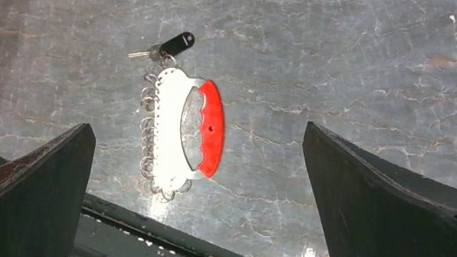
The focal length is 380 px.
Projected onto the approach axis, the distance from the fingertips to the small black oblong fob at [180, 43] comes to 270 millimeters.
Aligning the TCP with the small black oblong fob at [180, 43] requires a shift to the left.
